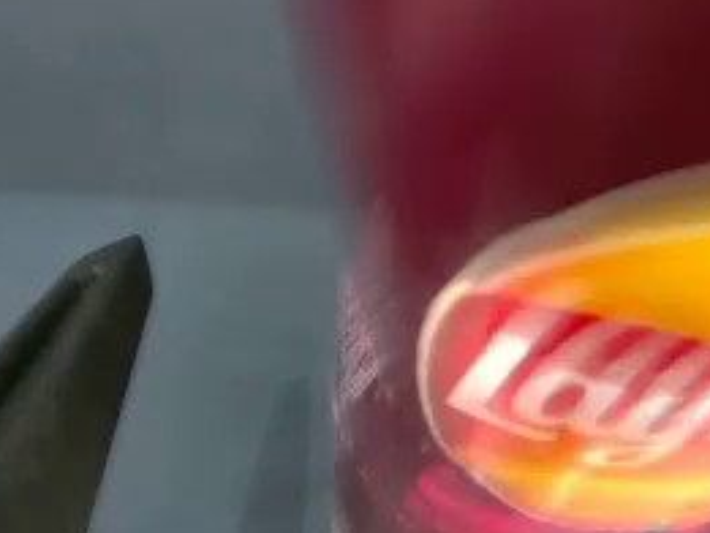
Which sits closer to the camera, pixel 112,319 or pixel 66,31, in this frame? pixel 112,319
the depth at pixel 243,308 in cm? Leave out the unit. 24.9
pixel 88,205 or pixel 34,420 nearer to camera pixel 34,420
